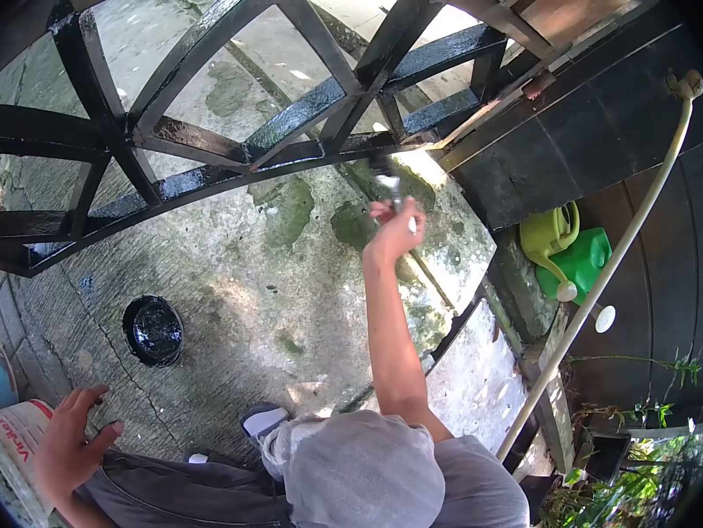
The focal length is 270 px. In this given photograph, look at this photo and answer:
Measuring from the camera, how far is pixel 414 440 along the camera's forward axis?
15.9cm

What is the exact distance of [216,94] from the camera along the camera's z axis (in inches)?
19.53

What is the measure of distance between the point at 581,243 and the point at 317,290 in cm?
78.9

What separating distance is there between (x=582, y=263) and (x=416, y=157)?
59.0cm

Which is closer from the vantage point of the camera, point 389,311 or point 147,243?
point 389,311

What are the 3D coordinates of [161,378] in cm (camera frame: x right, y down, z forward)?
(-41.1, 25.0, 44.3)

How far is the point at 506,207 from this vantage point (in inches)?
23.42

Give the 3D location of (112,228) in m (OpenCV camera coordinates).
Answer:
(-0.348, -0.053, 0.276)

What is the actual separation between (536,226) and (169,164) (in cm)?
98.7

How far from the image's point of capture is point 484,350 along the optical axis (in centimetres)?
78.4

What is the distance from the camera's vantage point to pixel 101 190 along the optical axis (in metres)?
0.435

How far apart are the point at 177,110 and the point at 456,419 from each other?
3.772 ft

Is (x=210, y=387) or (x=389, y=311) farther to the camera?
(x=210, y=387)

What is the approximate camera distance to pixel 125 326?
1.289 ft

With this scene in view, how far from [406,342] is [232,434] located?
17.46 inches

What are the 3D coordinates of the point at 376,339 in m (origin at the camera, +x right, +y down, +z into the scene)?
(0.038, 0.115, 0.401)

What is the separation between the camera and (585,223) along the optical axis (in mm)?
768

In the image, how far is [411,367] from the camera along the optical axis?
388mm

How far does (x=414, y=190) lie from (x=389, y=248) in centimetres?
24.3

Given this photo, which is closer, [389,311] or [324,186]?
[389,311]

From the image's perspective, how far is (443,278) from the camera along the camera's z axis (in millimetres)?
584
